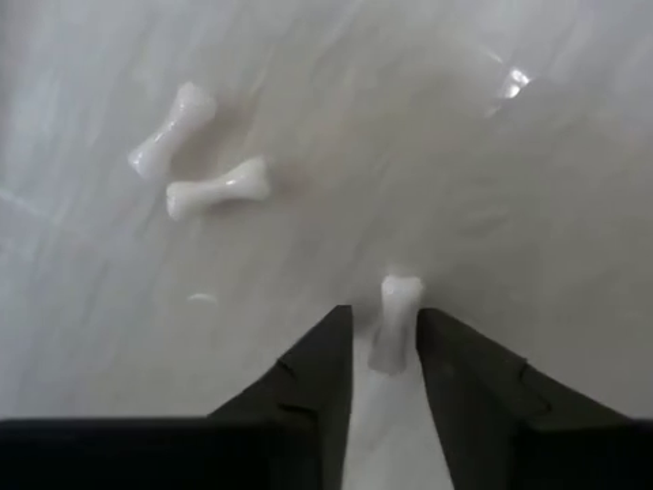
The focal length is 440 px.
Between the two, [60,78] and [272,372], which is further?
[60,78]

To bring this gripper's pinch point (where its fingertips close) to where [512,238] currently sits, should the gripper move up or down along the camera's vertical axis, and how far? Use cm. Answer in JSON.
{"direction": "up", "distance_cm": 2.1}

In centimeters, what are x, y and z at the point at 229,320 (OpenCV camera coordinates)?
(-2.4, 1.9, 11.2)

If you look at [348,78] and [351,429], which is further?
[351,429]

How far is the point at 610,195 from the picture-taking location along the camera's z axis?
0.09 metres

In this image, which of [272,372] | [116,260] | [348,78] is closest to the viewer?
[272,372]

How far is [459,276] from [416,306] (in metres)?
0.01

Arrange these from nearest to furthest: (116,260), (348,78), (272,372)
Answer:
(272,372) → (348,78) → (116,260)

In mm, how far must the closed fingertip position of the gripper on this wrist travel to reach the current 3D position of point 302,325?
22

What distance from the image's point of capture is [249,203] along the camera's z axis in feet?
0.34

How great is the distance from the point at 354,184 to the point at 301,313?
0.03 meters

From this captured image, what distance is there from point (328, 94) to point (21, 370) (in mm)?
116

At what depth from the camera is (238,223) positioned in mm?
105

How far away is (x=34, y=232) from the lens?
11.6cm

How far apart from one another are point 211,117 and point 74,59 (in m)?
0.03

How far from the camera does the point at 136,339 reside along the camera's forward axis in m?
0.12

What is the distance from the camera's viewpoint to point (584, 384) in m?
0.10

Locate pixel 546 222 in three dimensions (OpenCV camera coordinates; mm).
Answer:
(47, -5, 92)

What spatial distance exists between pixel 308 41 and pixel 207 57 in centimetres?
2.2

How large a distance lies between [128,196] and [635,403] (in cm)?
13.1

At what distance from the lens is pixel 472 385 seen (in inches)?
2.83

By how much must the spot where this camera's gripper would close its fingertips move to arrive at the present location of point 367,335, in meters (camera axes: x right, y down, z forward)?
(-0.006, 0.002, -0.002)

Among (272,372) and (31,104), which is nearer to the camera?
(272,372)

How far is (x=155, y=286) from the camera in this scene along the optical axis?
113 millimetres

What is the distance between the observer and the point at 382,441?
114 mm

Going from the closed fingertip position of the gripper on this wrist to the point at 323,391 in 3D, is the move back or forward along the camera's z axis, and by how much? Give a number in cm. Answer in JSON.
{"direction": "back", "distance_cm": 4.4}

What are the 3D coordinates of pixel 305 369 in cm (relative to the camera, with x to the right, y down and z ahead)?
(-0.3, 2.0, 7.2)
